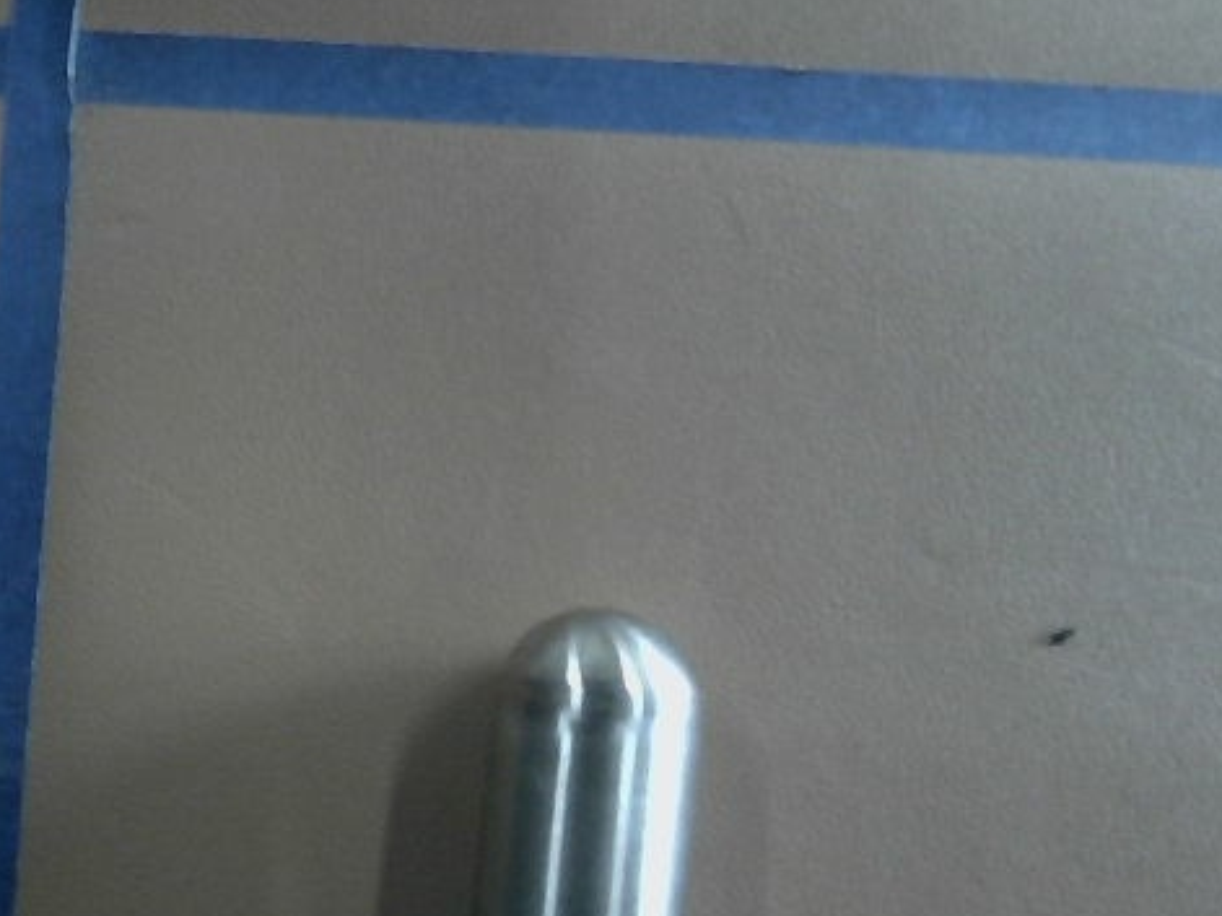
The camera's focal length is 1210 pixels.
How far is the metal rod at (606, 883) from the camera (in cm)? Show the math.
Actual size ≈ 2.3 cm
Opposite edges: (483, 871), (677, 890)
Size in pixels = √((677 − 483)² + (890 − 871)²) = 195 px
Distance = focal length × actual size ÷ size in pixels = 1210 × 2.3 ÷ 195 = 14.3 cm
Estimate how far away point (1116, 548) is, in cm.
15.4
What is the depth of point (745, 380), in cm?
15.6
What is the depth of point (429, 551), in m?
0.155
